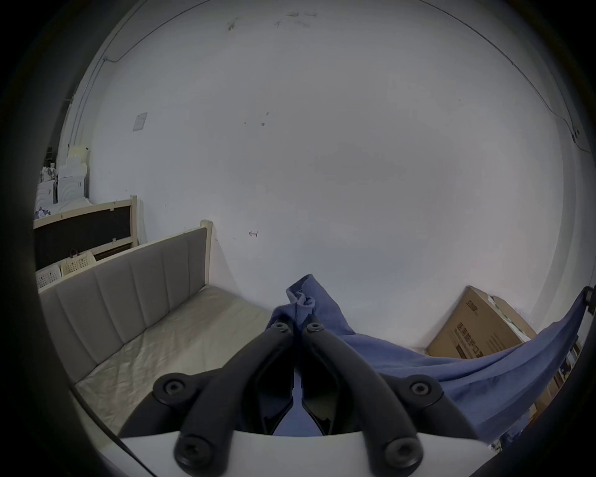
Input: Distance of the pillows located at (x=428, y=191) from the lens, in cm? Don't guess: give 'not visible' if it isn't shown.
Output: not visible
Input: What depth does the camera see the spot at (x=198, y=117) at, in cm?
Output: About 77.2 centimetres.
Input: More than 100 centimetres between the camera and the spot at (x=337, y=261)? Reply YES or NO.
Output: NO.
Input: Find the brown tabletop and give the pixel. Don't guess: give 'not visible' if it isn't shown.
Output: not visible
